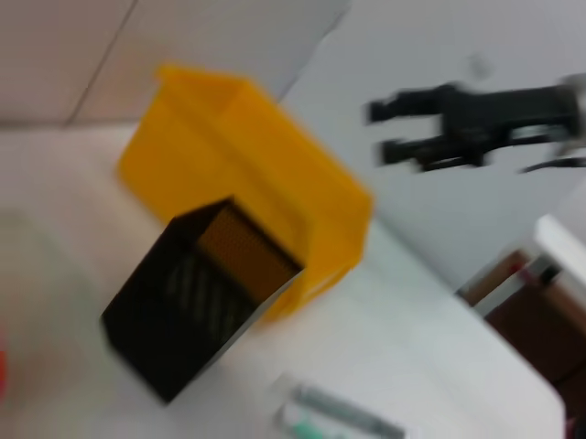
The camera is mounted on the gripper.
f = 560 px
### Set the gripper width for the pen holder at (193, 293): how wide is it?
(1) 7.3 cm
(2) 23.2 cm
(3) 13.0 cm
(1) 7.3 cm

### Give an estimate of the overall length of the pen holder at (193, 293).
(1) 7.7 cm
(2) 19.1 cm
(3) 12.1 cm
(3) 12.1 cm

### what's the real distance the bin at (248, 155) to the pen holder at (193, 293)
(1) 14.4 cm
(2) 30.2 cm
(1) 14.4 cm

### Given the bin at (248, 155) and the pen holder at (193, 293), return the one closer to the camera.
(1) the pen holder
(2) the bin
(1) the pen holder

